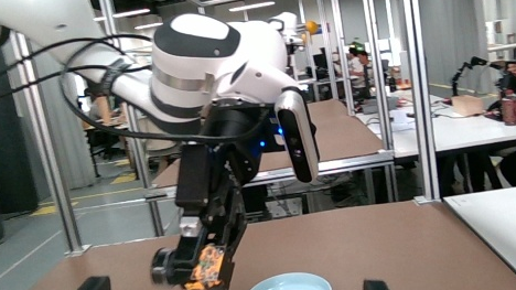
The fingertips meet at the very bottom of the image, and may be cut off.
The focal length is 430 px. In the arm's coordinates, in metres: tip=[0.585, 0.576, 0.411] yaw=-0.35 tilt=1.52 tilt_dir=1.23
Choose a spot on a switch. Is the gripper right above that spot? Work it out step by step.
Switch: pixel (204, 266)
Going straight down, the gripper lands: below the image
Gap right in the image ≈ -0.075 m
Gap up in the image ≈ 0.259 m
Image right, in the arm's axes = (cos(yaw), sin(yaw)) = (cos(-0.35), sin(-0.35)) = (0.939, -0.343)
Image up, in the arm's axes = (-sin(yaw), cos(yaw)) = (0.343, 0.939)
Move = gap right × image right + gap up × image up = -0.075 × (0.939, -0.343) + 0.259 × (0.343, 0.939) = (0.018, 0.269) m
New position = tip + move = (0.585, 0.576) + (0.018, 0.269) = (0.603, 0.845) m
Distance to move = √(0.018² + 0.269²) = 0.270 m
Lined up (within 0.02 m)? 0.270 ≥ 0.02, so no
